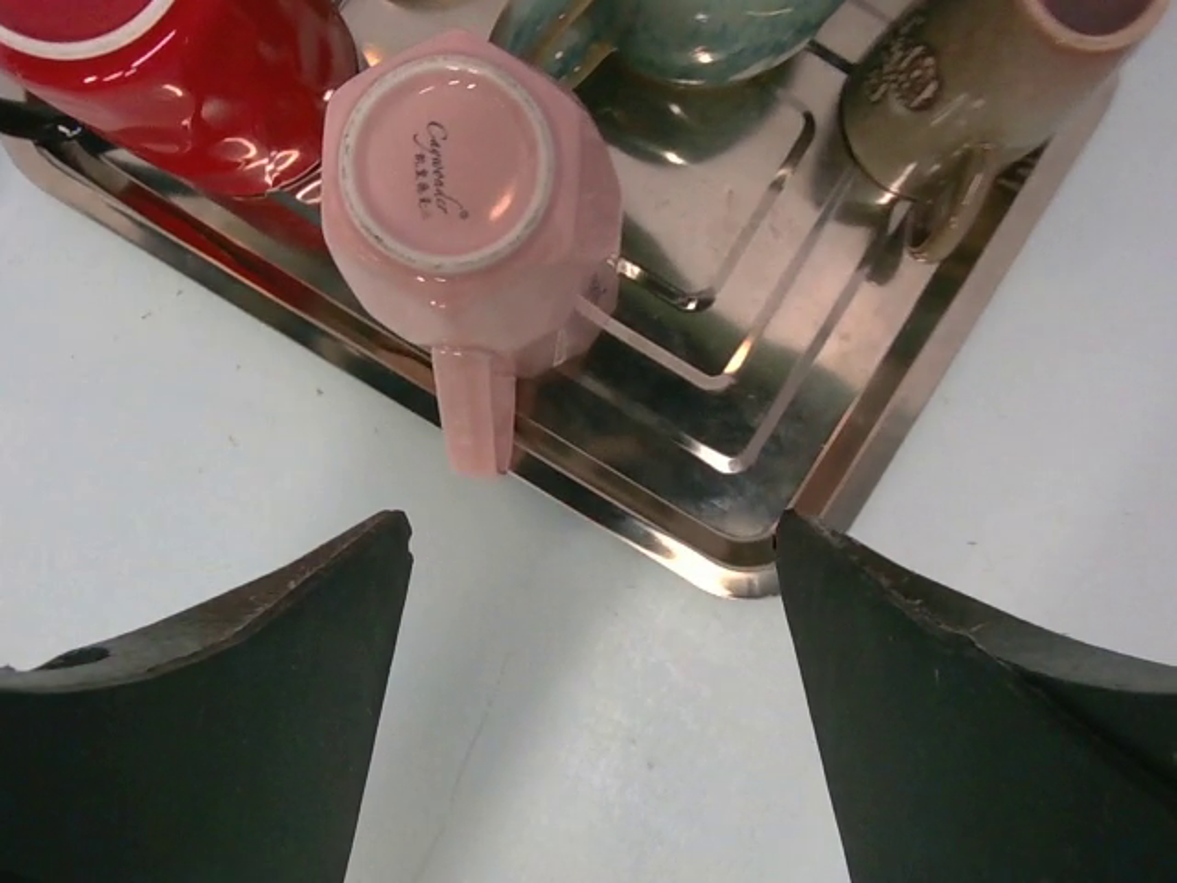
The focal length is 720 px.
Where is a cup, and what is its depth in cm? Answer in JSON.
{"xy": [471, 192], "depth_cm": 16.0}
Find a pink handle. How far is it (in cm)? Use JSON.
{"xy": [475, 381], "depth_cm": 19.4}
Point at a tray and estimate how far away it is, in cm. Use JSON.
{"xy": [778, 344], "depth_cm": 27.1}
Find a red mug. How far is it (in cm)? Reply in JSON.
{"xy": [214, 91], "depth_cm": 20.6}
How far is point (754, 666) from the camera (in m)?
0.28
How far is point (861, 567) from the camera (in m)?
0.11
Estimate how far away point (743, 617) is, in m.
0.28
